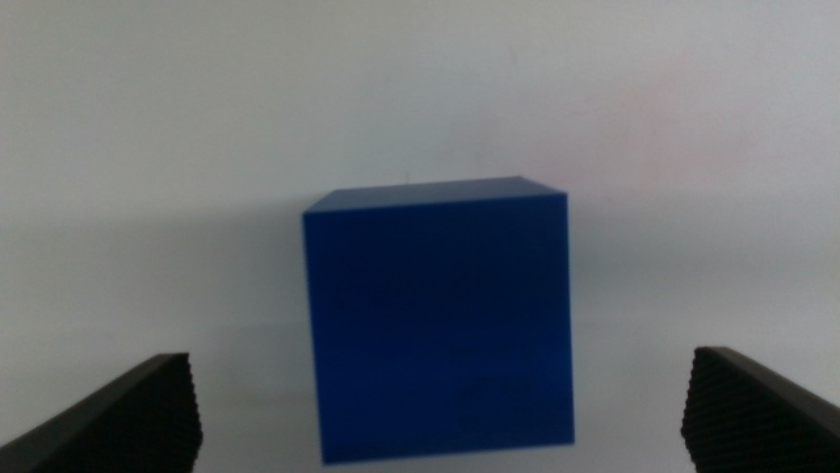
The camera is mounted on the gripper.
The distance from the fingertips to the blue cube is 27 millimetres.
